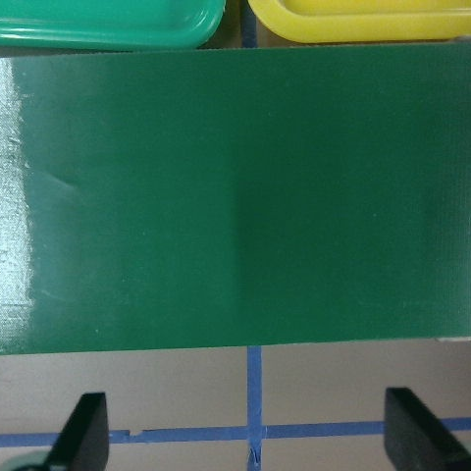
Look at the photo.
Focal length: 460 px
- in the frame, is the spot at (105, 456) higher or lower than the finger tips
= lower
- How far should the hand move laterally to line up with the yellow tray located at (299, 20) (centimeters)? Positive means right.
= +3.9
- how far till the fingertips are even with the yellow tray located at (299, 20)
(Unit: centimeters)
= 11.5
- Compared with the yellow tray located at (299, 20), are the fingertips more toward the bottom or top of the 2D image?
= bottom
